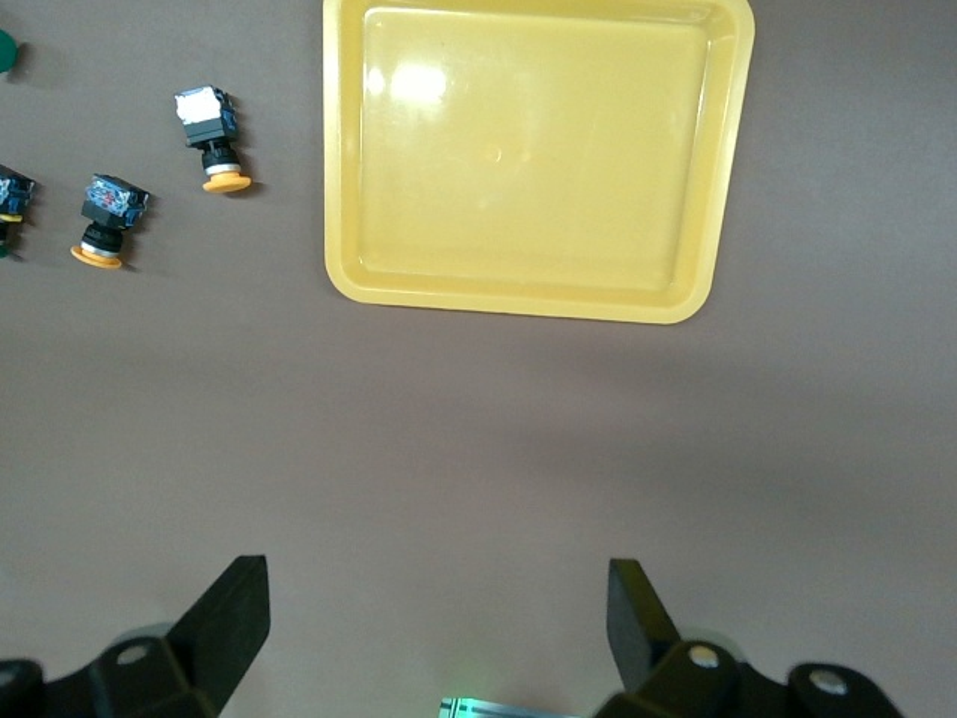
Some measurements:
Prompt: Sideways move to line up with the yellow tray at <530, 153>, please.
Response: right 5.5 cm

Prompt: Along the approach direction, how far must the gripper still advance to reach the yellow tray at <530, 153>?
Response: roughly 35.8 cm

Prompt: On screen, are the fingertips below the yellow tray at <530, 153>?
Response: yes

